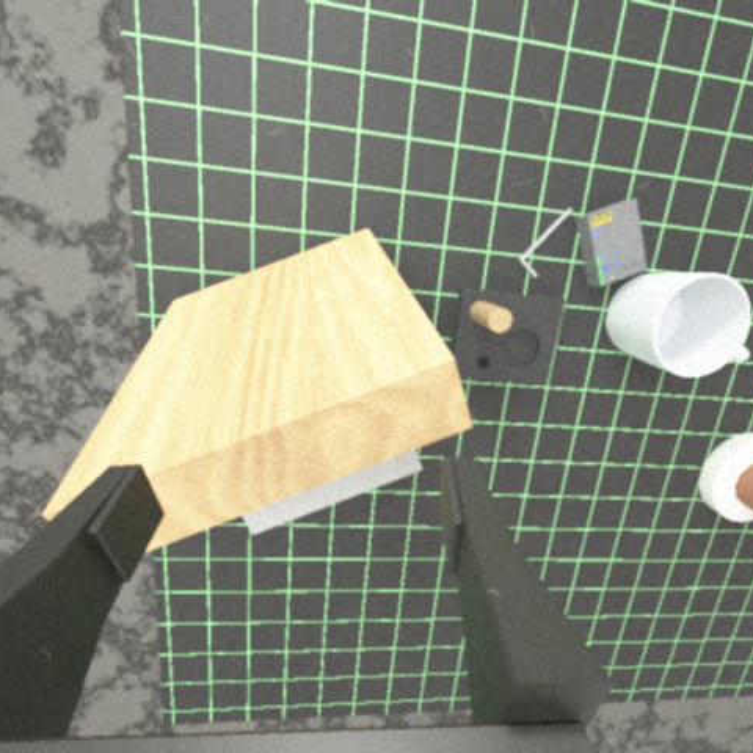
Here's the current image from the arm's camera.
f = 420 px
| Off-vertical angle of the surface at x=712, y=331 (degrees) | 2° |
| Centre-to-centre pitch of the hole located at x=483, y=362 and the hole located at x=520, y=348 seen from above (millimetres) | 33 mm |
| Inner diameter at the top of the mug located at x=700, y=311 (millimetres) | 73 mm |
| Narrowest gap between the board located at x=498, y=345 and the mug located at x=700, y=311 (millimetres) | 47 mm |
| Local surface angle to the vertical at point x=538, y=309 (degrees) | 90° |
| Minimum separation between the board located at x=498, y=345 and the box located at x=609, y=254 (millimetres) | 28 mm |
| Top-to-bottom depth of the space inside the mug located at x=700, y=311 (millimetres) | 61 mm |
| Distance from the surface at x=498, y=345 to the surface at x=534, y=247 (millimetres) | 84 mm |
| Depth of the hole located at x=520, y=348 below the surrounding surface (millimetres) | 7 mm |
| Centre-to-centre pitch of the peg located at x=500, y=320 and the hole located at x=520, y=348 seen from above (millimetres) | 48 mm |
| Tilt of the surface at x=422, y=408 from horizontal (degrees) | 17° |
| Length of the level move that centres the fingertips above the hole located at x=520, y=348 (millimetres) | 157 mm |
